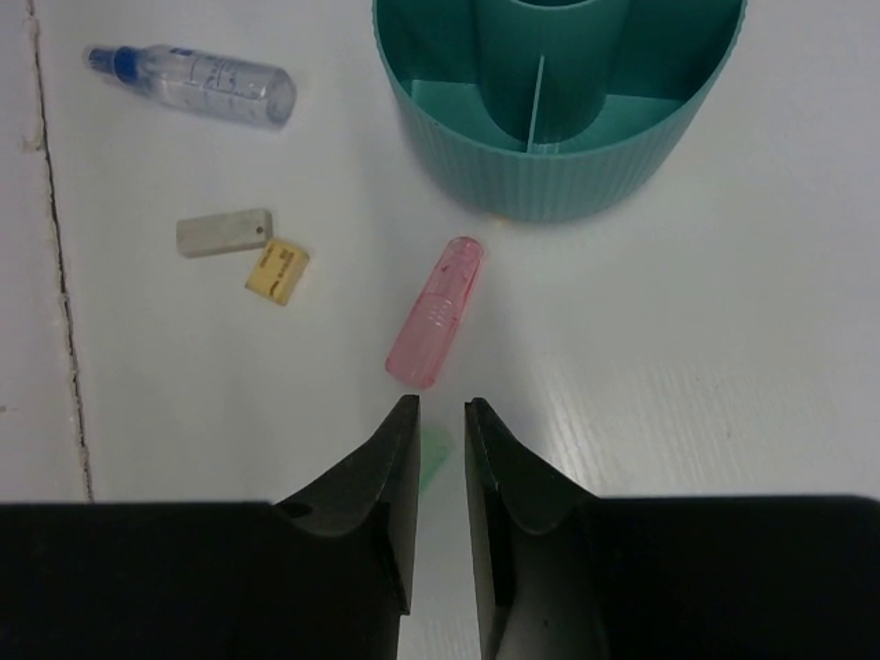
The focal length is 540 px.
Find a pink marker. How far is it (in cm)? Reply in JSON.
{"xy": [437, 310], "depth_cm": 28.3}
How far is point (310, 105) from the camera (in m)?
0.325
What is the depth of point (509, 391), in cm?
28.1
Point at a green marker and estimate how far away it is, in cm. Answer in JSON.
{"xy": [437, 454], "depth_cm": 27.4}
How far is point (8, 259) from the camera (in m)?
0.329
